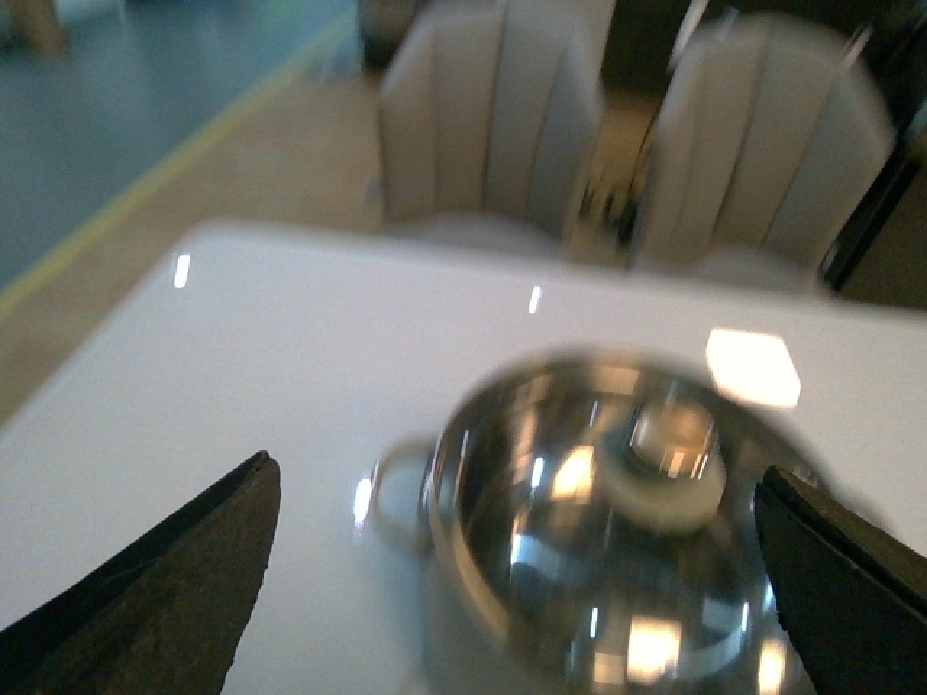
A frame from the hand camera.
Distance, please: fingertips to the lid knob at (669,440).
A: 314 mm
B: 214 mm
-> B
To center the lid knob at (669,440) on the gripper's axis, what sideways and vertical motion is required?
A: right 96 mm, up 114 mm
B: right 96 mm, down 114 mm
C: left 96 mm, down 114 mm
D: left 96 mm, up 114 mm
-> B
